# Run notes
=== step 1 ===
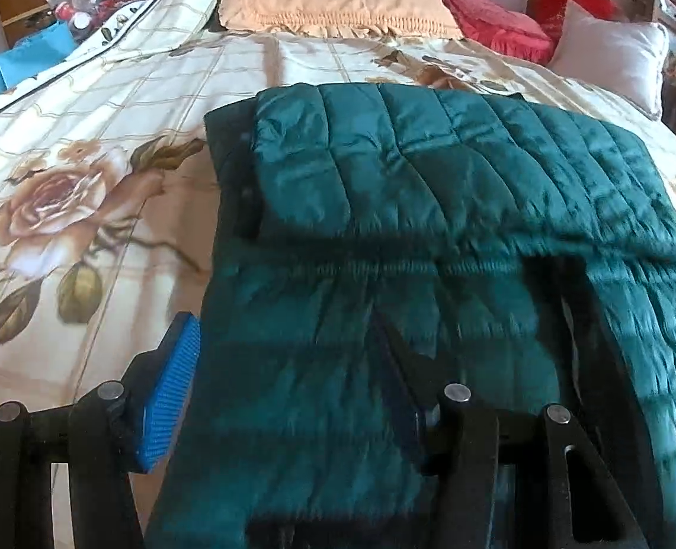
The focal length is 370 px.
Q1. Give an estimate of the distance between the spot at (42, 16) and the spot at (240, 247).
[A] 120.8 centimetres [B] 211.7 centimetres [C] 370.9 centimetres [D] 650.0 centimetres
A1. A

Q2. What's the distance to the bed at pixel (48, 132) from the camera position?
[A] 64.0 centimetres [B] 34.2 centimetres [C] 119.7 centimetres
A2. B

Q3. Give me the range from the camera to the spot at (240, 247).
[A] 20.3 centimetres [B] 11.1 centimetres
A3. A

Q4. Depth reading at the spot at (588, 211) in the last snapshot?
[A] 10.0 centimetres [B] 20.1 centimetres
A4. B

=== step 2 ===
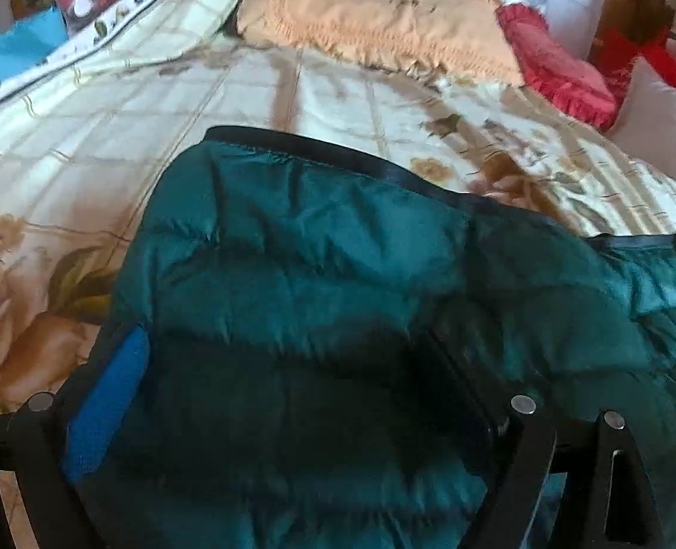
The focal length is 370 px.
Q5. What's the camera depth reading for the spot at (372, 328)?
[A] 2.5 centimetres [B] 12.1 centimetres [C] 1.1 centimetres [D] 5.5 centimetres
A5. B

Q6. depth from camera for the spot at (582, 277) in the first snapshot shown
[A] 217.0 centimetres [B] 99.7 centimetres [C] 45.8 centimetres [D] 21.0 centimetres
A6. D

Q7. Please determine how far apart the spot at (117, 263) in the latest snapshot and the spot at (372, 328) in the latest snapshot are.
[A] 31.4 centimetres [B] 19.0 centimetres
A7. B

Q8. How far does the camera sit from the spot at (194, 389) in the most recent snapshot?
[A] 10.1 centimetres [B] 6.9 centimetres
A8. A

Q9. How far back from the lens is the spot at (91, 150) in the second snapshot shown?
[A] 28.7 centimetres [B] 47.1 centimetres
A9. A

